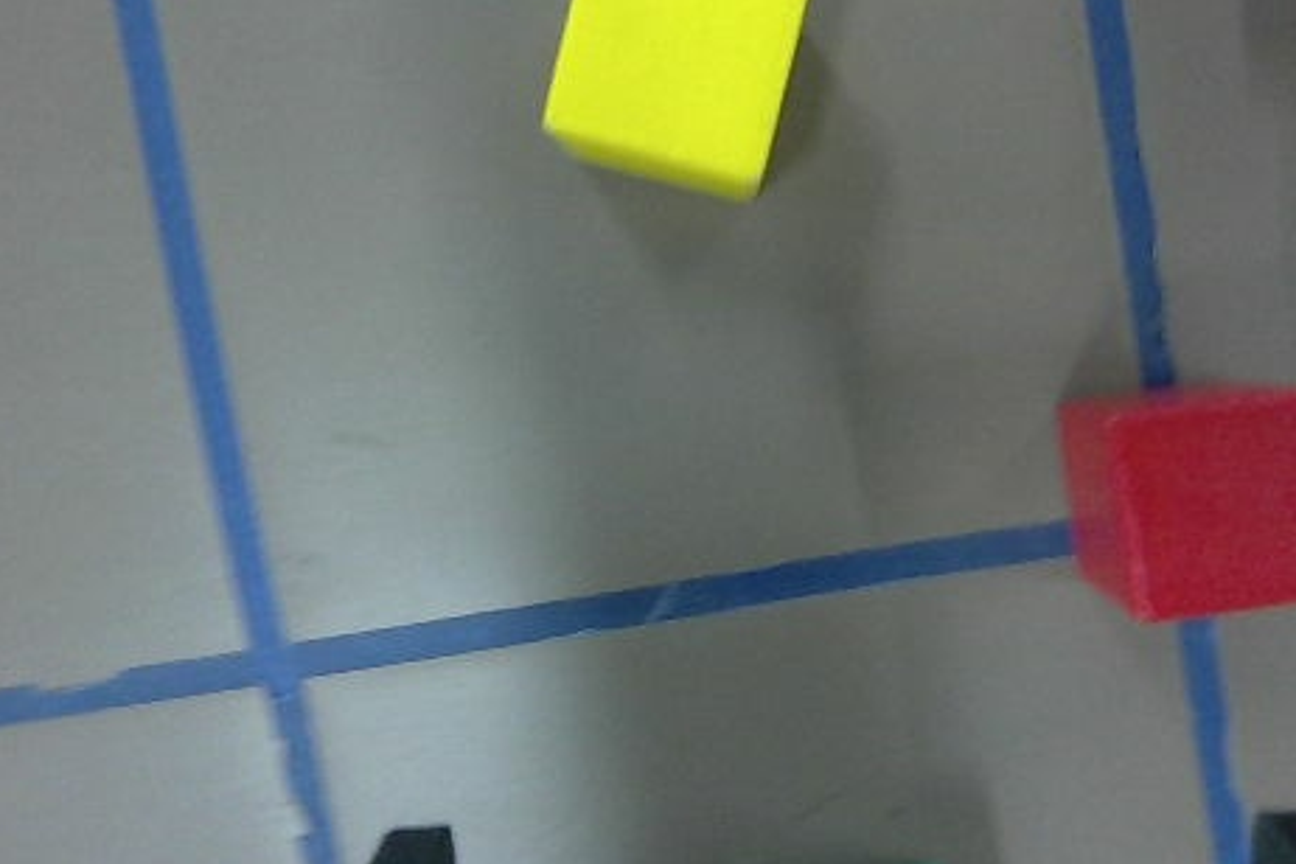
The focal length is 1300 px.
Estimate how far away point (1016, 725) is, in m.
0.36
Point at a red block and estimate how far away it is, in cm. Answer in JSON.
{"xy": [1204, 509], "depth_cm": 29.8}
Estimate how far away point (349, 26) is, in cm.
34.3
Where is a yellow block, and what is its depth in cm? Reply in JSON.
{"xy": [683, 23], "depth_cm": 29.5}
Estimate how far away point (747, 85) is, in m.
0.29
